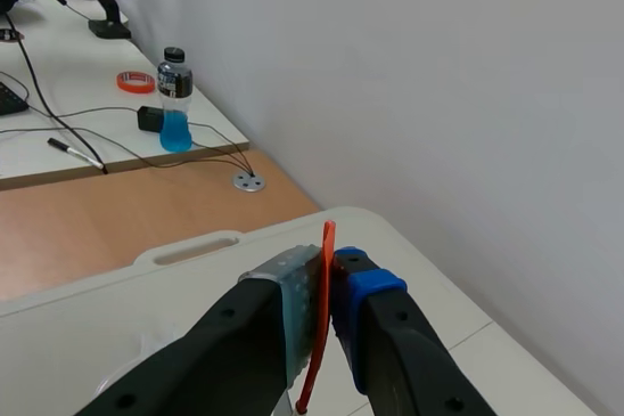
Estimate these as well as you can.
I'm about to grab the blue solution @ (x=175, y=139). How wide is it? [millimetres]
61
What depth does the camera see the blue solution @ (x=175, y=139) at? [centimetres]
100.4
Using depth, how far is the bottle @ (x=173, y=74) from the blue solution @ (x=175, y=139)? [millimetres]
156
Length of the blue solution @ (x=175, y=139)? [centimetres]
9.0
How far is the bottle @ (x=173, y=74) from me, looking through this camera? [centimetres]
89.7
